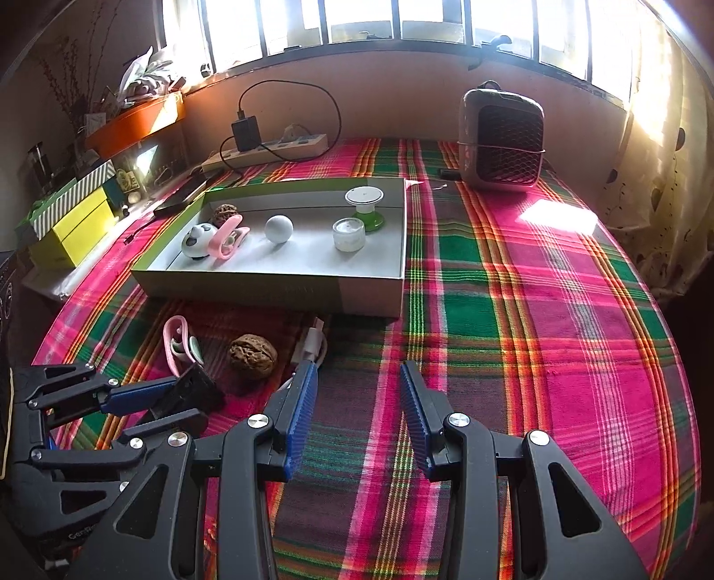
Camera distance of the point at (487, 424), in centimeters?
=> 12.5 centimeters
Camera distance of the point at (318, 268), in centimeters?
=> 21.9 centimeters
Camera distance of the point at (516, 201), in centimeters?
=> 29.0 centimeters
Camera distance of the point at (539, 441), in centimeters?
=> 6.1 centimeters
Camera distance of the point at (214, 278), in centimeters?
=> 17.7 centimeters
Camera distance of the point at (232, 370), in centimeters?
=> 16.2 centimeters
